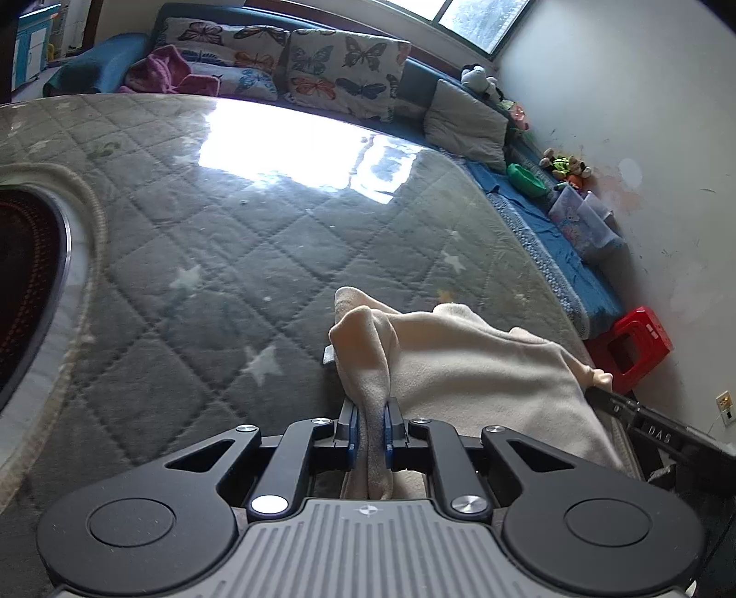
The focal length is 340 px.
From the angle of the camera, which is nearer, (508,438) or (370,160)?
(508,438)

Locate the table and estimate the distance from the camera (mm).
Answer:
[276, 239], 234 mm

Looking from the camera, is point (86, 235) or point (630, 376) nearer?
point (86, 235)

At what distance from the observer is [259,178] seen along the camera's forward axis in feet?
0.887

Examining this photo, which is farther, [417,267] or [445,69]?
[445,69]

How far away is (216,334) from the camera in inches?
6.73

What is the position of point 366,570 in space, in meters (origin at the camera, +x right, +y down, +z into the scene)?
(0.000, 0.042, 0.046)

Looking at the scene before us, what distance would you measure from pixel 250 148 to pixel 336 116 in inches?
51.73

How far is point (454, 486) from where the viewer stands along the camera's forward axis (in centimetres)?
6.8

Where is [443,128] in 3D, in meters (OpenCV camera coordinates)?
(0.429, -1.108, 1.688)

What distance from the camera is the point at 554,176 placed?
1.762m

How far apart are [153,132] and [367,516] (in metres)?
0.369

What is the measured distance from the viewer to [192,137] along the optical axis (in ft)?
0.888

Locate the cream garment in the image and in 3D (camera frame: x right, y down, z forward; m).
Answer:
(483, 364), at (0.070, 0.025, 0.199)

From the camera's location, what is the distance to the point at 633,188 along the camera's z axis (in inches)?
55.88

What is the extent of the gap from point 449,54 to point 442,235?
2.691 metres

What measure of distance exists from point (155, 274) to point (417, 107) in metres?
1.978

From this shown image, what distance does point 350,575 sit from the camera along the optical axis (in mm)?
45

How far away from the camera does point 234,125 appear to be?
314 millimetres
